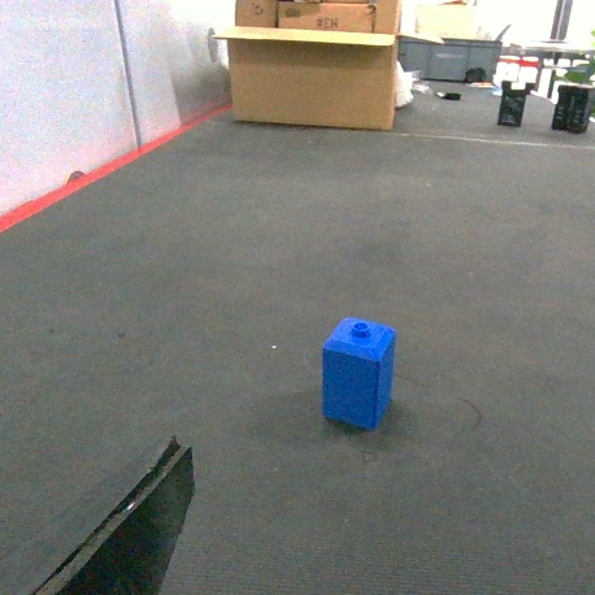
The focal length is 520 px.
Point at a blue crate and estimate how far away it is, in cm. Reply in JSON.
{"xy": [357, 356], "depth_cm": 36.8}
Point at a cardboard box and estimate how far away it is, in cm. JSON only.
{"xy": [325, 20], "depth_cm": 135.5}
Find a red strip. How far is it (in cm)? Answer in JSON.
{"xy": [25, 211], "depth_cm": 79.4}
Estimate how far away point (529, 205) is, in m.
0.93
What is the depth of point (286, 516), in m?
0.33
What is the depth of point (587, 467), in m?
0.38
